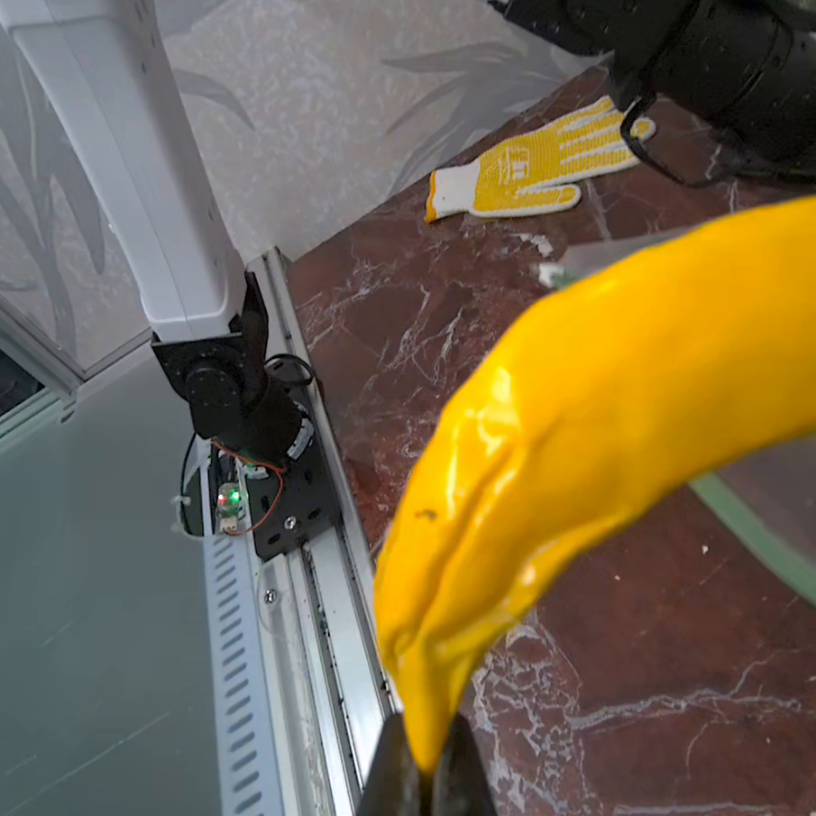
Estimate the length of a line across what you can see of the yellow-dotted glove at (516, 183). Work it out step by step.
Actual size ~ 20.2 cm
Endpoints: (429, 222), (622, 137)
Size in the image = sqrt((622 - 429)**2 + (222 - 137)**2) = 211 px
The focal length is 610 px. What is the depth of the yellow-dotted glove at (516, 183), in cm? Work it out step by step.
Distance from the camera = focal length * actual size / size in the image = 610 * 20.2 / 211 = 58.4 cm
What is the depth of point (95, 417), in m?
0.688
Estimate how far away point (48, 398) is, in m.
0.767
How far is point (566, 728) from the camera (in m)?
0.310
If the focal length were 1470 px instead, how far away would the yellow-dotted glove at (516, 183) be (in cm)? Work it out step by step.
Distance from the camera = focal length * actual size / size in the image = 1470 * 20.2 / 211 = 140.7 cm
